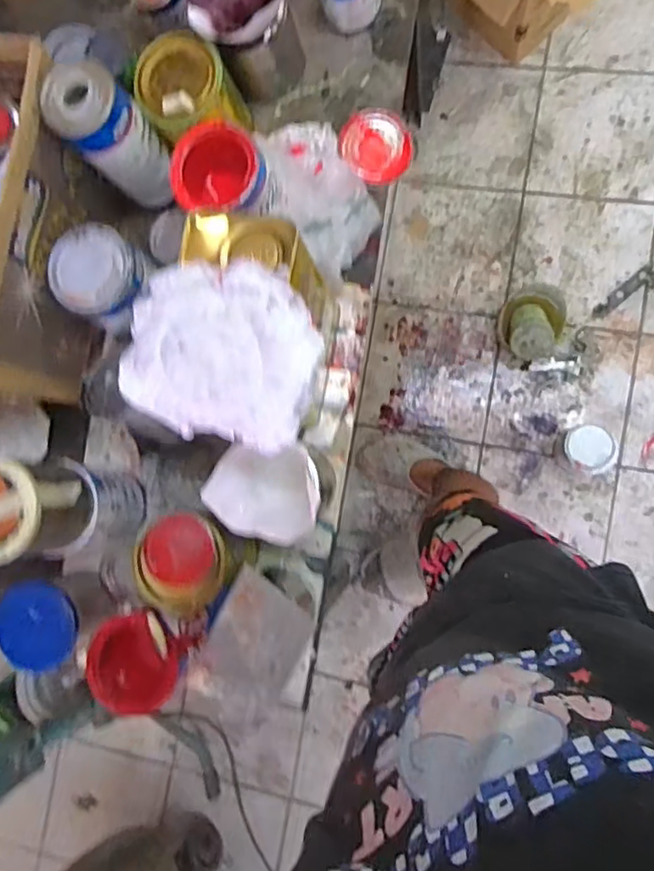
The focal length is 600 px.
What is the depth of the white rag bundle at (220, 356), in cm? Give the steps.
Edges: (120, 356), (322, 356)
True size: about 17.5 cm
Apparent size = 322 - 120 = 202 px
Distance from the camera = focal length * true size / apparent size = 600 * 17.5 / 202 = 52.0 cm
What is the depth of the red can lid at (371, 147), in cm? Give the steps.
Edges: (375, 109), (375, 186)
True size: about 9.8 cm
Apparent size = 186 - 109 = 77 px
Distance from the camera = focal length * true size / apparent size = 600 * 9.8 / 77 = 76.4 cm
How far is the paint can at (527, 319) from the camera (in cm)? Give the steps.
Edges: (530, 285), (530, 363)
True size: about 17.5 cm
Apparent size = 363 - 285 = 78 px
Distance from the camera = focal length * true size / apparent size = 600 * 17.5 / 78 = 134.6 cm
